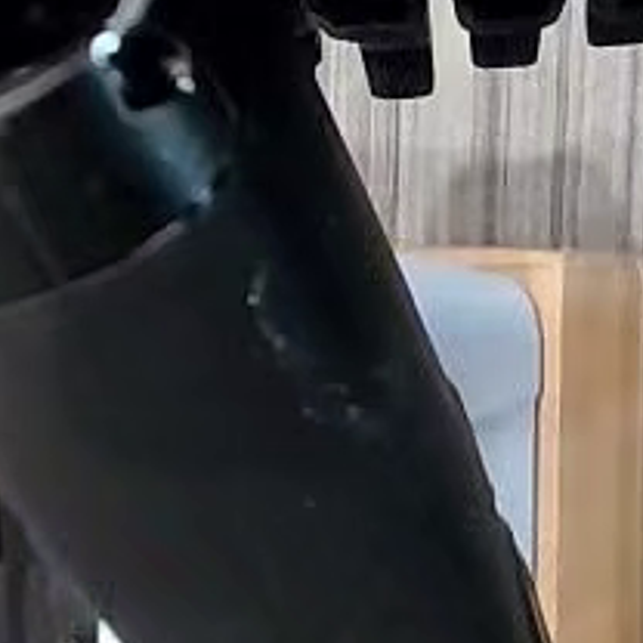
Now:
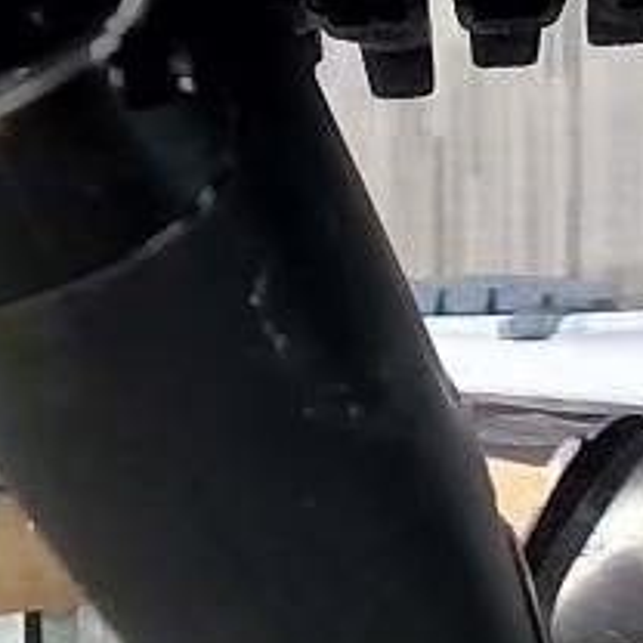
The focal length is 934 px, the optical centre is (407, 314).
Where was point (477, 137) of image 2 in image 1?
hidden
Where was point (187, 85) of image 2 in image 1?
on the gripper
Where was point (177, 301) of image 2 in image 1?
on the gripper
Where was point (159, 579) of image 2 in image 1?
on the gripper
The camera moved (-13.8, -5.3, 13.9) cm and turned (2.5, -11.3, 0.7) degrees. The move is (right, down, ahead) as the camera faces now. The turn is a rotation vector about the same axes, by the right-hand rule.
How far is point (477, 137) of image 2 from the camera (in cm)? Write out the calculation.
Match in image 1: hidden, so can't triangulate
Depth ≈ 103.2 cm
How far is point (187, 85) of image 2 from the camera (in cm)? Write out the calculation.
Match in image 1: it moves with the camera, so can't triangulate
Depth ≈ 5.6 cm
